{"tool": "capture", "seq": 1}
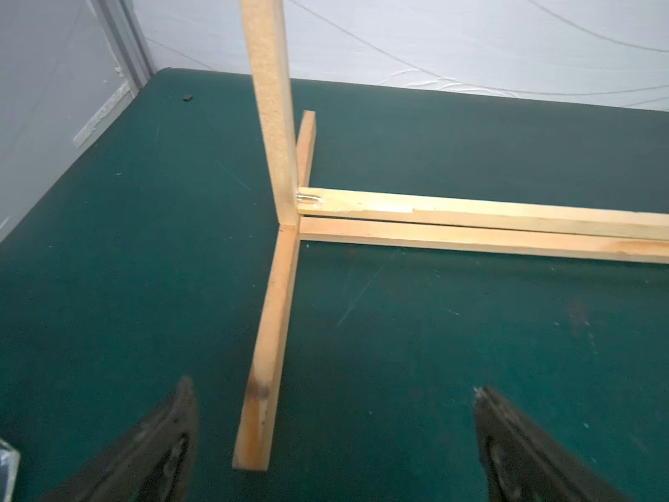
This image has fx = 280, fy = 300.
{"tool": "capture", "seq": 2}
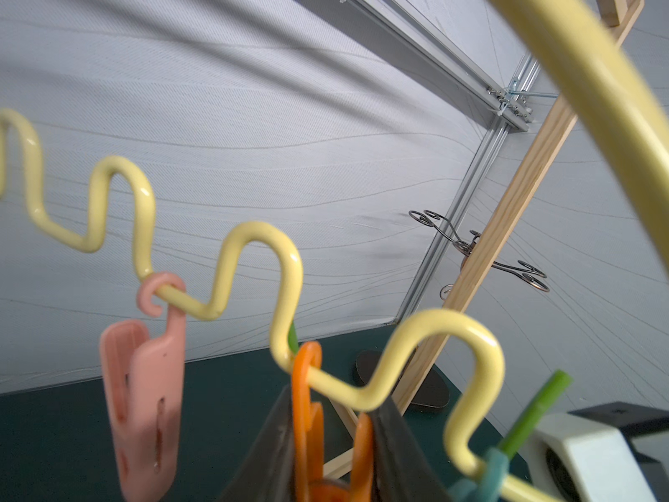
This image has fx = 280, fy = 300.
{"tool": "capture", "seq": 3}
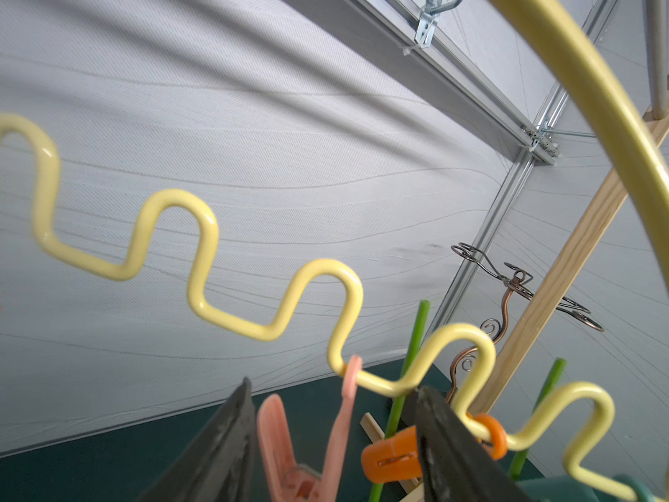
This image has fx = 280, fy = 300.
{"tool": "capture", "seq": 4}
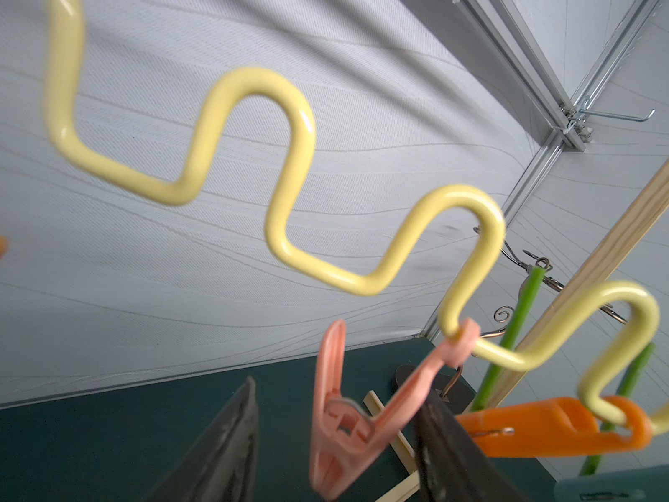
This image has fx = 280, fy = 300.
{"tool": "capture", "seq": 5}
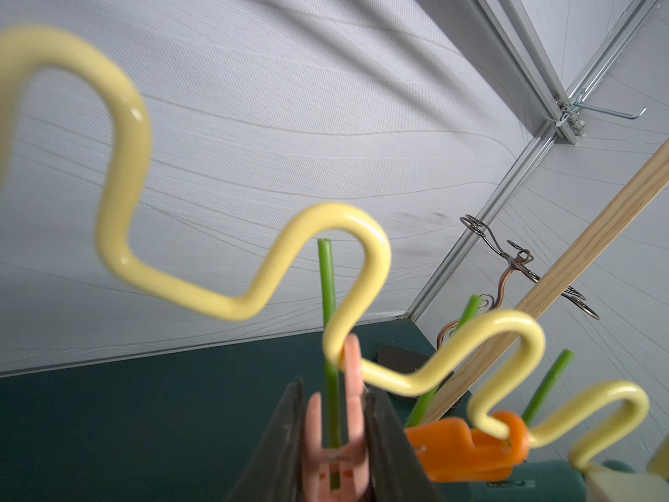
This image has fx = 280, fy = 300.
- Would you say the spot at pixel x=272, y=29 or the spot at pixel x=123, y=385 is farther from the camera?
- the spot at pixel x=123, y=385
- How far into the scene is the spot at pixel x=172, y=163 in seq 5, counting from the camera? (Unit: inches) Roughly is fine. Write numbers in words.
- twelve inches
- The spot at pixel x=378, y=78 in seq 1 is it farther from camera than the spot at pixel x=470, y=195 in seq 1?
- yes
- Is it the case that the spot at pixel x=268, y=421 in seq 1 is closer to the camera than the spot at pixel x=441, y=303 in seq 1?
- yes
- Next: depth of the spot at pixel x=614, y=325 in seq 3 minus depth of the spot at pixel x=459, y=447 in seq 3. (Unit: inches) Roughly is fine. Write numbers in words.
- nineteen inches
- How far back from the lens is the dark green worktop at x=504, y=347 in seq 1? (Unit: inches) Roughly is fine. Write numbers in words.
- seven inches
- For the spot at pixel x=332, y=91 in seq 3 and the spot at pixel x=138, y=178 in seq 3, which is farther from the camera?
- the spot at pixel x=332, y=91 in seq 3
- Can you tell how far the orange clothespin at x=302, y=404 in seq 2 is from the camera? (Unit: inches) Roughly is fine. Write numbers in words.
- three inches
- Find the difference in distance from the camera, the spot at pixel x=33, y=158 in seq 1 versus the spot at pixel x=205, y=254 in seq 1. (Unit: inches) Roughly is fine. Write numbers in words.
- two inches
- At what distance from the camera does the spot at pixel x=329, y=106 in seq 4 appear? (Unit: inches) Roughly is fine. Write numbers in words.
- thirteen inches
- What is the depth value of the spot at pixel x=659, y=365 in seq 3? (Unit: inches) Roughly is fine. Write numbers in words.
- nineteen inches
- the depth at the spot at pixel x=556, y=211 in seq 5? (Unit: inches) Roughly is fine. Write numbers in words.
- twenty-four inches
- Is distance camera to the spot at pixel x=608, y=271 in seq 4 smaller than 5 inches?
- no
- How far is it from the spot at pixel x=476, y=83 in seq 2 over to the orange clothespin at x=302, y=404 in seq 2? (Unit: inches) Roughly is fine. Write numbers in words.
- twenty-two inches
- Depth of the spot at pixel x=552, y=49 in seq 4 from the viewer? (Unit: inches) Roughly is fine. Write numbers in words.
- eighteen inches
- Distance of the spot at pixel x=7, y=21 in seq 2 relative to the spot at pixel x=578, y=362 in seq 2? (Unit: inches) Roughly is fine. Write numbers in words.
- thirty-five inches
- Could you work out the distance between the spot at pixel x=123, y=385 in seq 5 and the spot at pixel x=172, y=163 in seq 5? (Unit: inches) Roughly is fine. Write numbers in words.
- eleven inches
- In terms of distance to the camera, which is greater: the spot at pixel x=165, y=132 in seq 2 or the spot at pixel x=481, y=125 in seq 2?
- the spot at pixel x=481, y=125 in seq 2
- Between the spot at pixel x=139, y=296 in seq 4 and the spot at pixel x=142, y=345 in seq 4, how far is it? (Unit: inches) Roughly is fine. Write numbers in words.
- three inches
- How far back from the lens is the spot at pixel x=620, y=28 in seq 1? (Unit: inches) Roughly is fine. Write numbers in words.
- thirteen inches
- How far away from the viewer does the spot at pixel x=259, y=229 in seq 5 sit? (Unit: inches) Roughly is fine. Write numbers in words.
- sixteen inches
